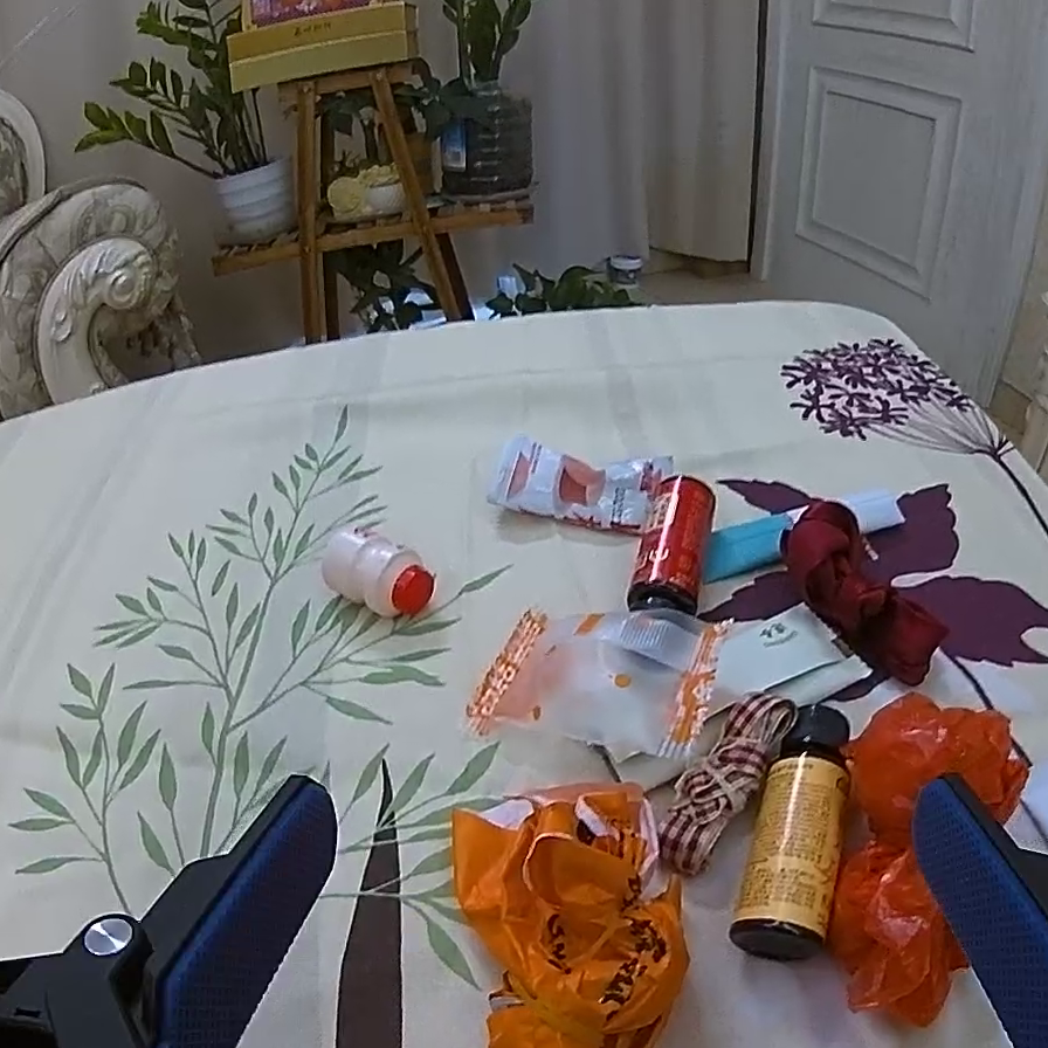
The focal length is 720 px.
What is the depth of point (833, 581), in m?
0.233
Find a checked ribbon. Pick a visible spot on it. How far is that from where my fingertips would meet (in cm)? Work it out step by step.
Where the fingertips would meet: pixel (626, 772), depth ≈ 13.1 cm
Checked ribbon: pixel (719, 778), depth ≈ 18.6 cm
Forward = object depth − fingertip depth = 18.6 − 13.1 = 5.5 cm
Right of the fingertips ≈ 2.5 cm
Down from the fingertips ≈ 1.7 cm
Total distance = √(forward² + right² + down²) = √(5.5² + 2.5² + 1.7²) = 6.3 cm
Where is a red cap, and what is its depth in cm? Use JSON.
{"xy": [413, 590], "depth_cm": 23.9}
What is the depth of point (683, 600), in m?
0.233
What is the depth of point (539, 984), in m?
0.134
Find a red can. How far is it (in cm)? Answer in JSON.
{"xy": [673, 544], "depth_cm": 24.1}
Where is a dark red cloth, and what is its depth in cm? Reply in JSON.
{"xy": [860, 579], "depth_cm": 23.4}
